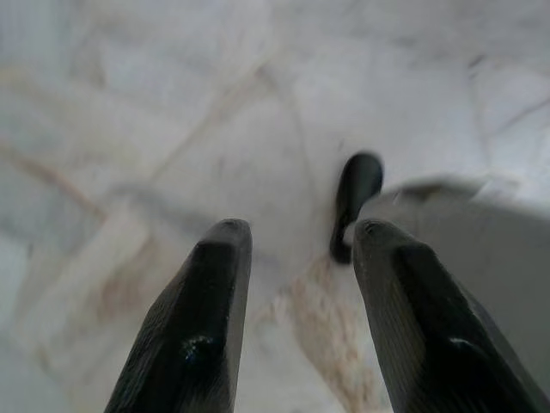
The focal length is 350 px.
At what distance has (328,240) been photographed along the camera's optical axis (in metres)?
0.630

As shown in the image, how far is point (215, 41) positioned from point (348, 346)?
61.0cm

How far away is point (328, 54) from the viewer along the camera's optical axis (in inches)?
24.88

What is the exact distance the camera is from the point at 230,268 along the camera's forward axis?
0.223 ft

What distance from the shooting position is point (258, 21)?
2.095 ft

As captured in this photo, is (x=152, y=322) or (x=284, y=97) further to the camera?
(x=284, y=97)

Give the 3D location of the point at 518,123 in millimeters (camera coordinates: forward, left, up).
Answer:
(627, -437, 143)

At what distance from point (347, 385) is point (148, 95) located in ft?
2.135

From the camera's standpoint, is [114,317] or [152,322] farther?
[114,317]

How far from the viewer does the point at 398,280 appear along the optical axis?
0.068 metres

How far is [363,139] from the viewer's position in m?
0.629

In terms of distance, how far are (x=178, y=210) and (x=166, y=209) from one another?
0.91 inches

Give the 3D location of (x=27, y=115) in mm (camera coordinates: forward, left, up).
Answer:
(745, 545, 186)

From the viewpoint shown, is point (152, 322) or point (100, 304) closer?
point (152, 322)

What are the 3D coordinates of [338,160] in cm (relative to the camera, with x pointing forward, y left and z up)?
(63.1, -10.8, 7.6)

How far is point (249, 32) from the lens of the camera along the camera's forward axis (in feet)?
2.096

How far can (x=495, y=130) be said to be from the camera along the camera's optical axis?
2.059ft

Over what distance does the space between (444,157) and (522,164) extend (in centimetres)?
14.4

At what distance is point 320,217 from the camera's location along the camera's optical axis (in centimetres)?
63.3

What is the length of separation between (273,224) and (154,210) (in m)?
0.227

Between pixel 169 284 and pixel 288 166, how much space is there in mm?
571
